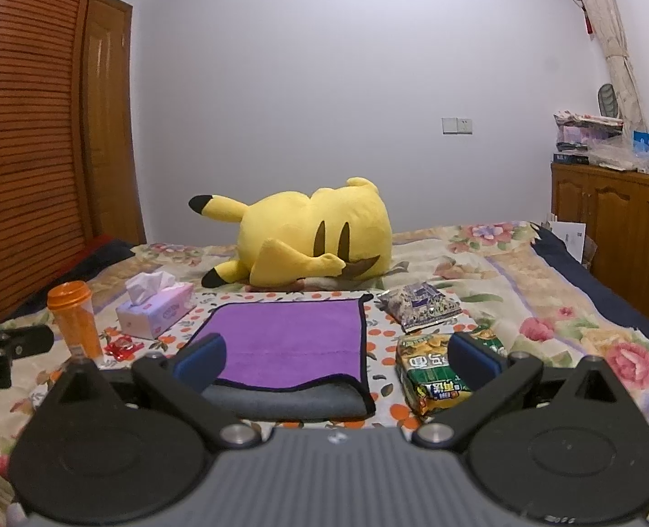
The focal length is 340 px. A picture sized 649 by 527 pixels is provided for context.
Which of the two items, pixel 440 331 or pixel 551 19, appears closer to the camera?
pixel 440 331

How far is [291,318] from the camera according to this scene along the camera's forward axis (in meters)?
0.60

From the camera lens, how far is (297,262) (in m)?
0.72

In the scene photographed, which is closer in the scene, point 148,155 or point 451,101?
point 451,101

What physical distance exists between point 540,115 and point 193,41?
6.976ft

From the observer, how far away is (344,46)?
155.8 cm

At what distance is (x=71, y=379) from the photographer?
67 mm

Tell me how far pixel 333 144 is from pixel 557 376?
1795 millimetres

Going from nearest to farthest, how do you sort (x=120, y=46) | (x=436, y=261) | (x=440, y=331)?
(x=440, y=331)
(x=436, y=261)
(x=120, y=46)

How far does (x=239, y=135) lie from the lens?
1.78m

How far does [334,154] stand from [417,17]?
0.95m

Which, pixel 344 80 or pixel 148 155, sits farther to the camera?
pixel 148 155

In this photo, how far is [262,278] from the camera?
0.76 m

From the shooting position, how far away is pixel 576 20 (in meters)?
1.23

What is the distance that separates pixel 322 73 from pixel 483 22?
39.53 inches

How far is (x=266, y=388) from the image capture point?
0.39 m

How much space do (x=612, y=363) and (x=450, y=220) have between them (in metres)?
1.50

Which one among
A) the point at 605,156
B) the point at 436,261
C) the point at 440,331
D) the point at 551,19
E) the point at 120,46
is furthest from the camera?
the point at 120,46

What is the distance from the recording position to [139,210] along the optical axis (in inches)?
76.90

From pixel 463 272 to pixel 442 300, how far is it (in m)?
0.27

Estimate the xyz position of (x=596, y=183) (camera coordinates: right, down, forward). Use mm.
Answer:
(1259, -367, 1152)

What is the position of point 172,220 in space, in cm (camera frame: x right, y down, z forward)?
(-97.6, -27.2, 199.4)

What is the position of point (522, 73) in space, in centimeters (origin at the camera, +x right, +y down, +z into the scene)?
(112.2, -108.3, 144.4)
